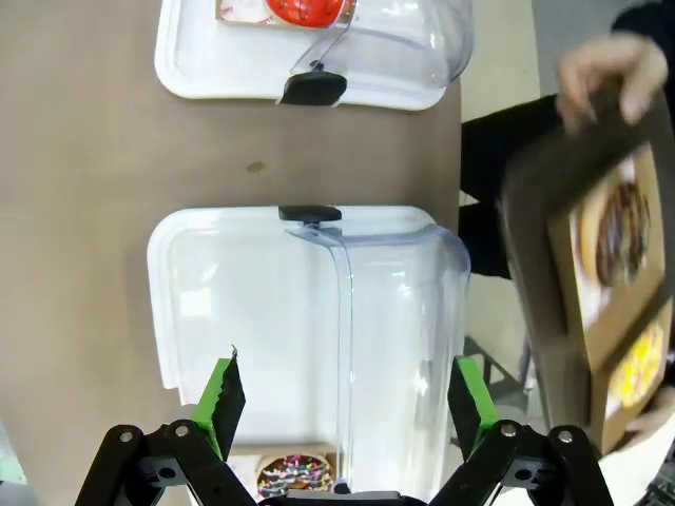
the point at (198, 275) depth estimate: 0.359m
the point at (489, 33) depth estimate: 1.417m
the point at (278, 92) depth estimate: 0.335m
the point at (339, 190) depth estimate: 0.396m
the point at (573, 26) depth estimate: 1.549m
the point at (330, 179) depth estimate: 0.392m
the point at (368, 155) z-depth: 0.398m
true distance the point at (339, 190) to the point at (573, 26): 2.141m
